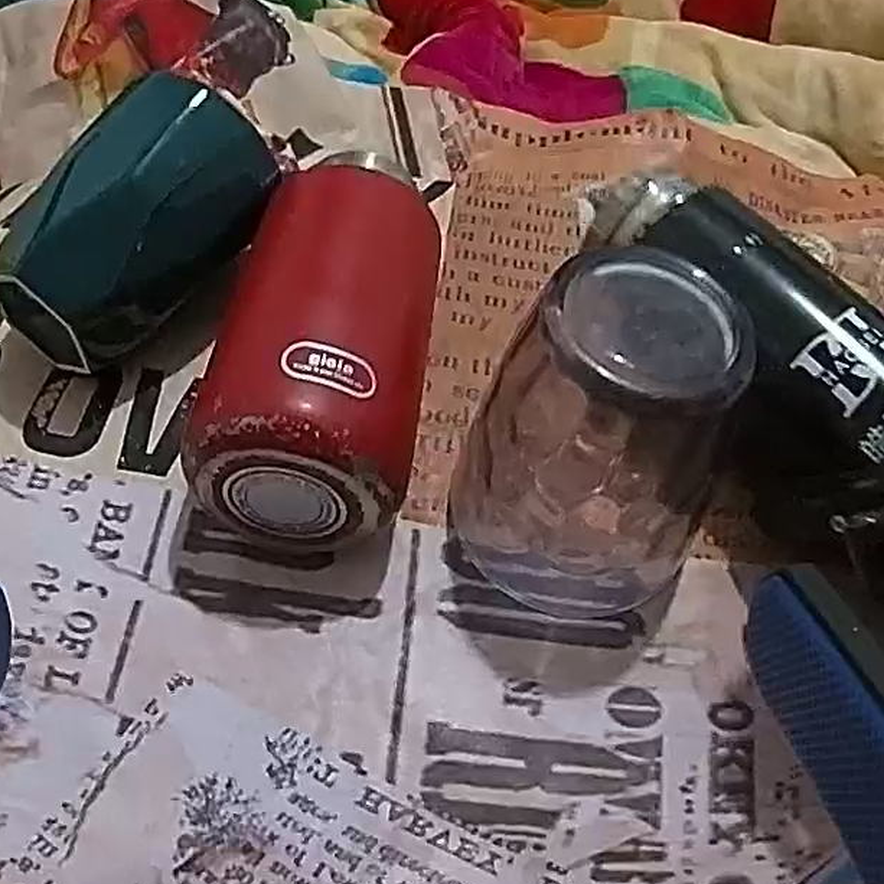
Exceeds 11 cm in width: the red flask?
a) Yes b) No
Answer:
b
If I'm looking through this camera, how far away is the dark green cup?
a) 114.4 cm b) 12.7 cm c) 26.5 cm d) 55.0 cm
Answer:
c
